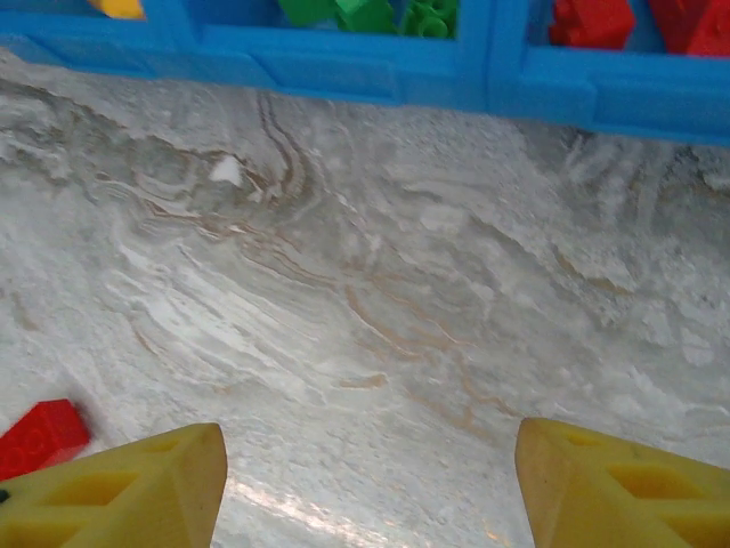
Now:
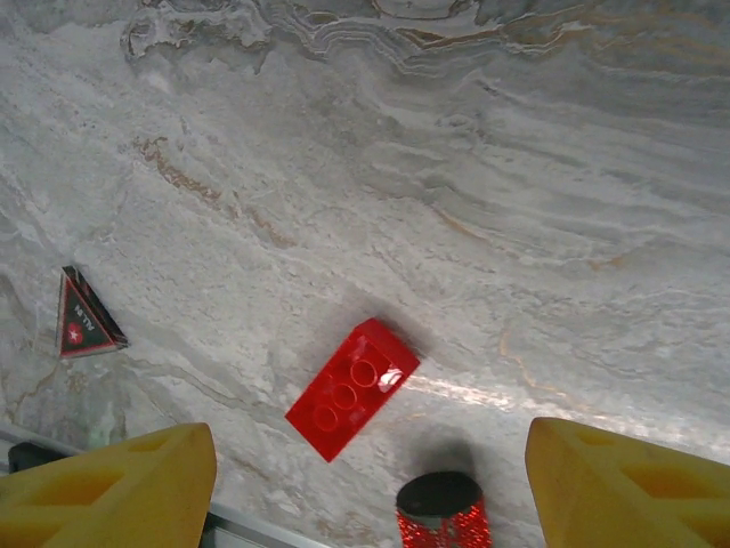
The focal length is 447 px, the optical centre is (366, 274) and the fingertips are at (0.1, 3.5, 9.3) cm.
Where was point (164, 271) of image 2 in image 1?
out of view
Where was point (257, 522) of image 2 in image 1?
out of view
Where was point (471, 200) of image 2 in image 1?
[156, 325]
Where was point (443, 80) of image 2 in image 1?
[159, 239]
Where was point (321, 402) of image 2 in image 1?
out of view
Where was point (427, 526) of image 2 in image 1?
out of view
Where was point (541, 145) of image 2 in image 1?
[202, 298]
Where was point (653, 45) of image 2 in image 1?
[271, 252]
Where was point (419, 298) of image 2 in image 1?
[106, 390]
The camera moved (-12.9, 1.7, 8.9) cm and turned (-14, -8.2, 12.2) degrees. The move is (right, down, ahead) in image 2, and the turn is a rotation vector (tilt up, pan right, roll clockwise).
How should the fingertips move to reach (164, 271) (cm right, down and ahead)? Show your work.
Same point in image 1: out of view, so can't triangulate
Estimated depth ≈ 26.8 cm
Right of the camera = (x - centre x) * depth / focal length = (164 - 366) * 26.8 / 447 = -12.1 cm
Down from the camera = (y - centre y) * depth / focal length = (271 - 274) * 26.8 / 447 = -0.2 cm
Offset = (right, down, depth) - fingertips = (-12.1, -0.2, 26.8) - (0.1, 3.5, 9.3) = (-12.2, -3.7, 17.5) cm
Is that point where the fingertips would close? no
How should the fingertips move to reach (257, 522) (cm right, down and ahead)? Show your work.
Same point in image 1: out of view, so can't triangulate
Estimated depth ≈ 26.5 cm
Right of the camera ≈ -6.6 cm
Down from the camera ≈ 14.9 cm
Offset = (right, down, depth) - fingertips = (-6.6, 14.9, 26.5) - (0.1, 3.5, 9.3) = (-6.7, 11.4, 17.2) cm
Is that point where the fingertips would close? no
